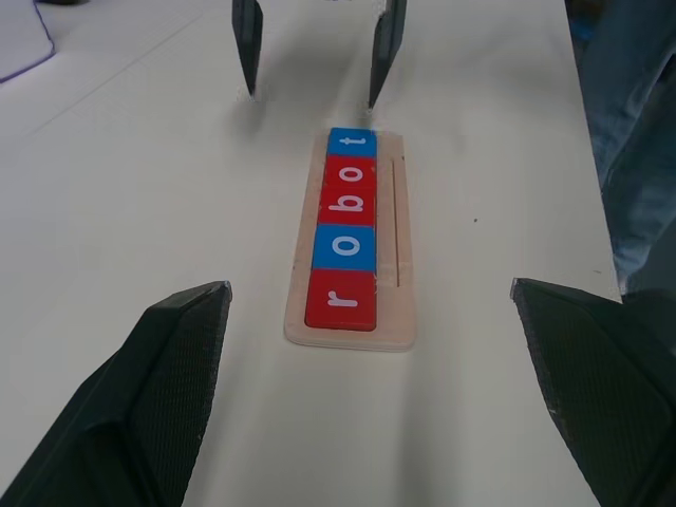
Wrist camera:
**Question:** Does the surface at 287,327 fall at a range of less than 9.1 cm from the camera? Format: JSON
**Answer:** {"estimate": false}

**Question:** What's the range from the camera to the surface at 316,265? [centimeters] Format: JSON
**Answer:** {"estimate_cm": 22.1}

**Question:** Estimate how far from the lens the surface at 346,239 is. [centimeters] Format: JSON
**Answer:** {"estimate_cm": 23.2}

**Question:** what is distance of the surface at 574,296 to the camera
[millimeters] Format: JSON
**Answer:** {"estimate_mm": 82}

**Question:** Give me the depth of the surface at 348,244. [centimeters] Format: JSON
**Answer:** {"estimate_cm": 22.9}

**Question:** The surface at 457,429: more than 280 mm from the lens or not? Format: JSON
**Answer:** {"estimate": false}

